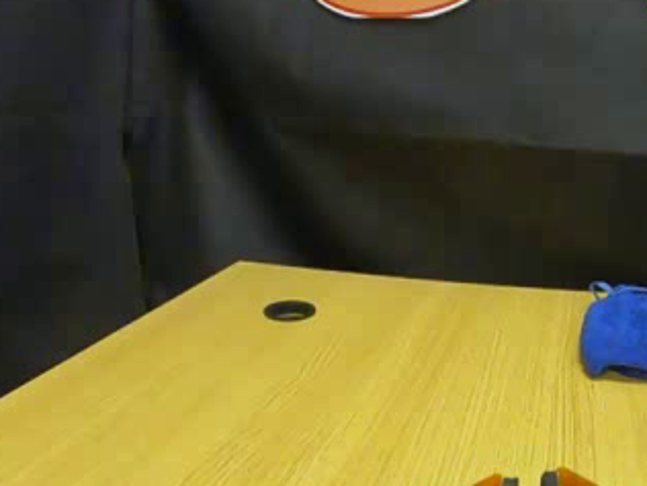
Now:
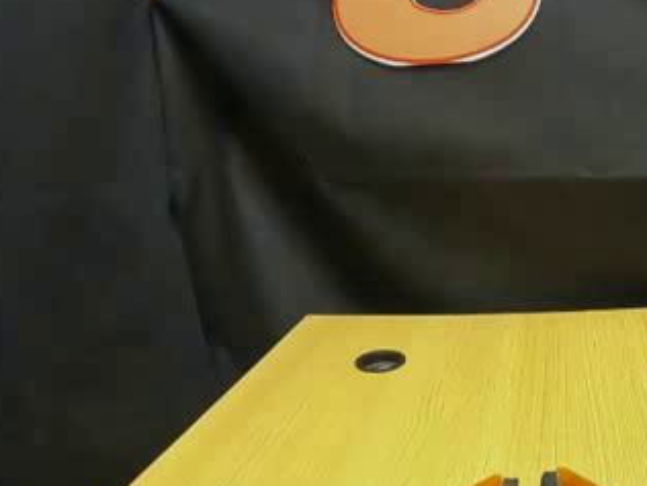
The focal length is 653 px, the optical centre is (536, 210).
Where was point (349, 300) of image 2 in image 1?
[285, 249]
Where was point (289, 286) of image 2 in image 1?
[229, 229]
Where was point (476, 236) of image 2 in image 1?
[410, 198]
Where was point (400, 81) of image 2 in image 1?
[355, 32]
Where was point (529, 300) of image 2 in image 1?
[458, 269]
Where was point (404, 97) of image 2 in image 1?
[357, 48]
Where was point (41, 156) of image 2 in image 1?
[5, 84]
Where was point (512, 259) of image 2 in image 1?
[445, 225]
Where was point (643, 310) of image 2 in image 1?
[571, 292]
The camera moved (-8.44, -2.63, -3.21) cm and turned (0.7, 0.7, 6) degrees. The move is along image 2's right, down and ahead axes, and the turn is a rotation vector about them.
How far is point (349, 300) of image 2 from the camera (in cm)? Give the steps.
Same point in image 1: (285, 249)
Lens distortion: too large to triangulate
Depth by eye ≈ 84.2 cm
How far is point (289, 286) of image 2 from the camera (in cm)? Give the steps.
Same point in image 1: (229, 229)
Lens distortion: too large to triangulate
Depth by eye ≈ 84.2 cm
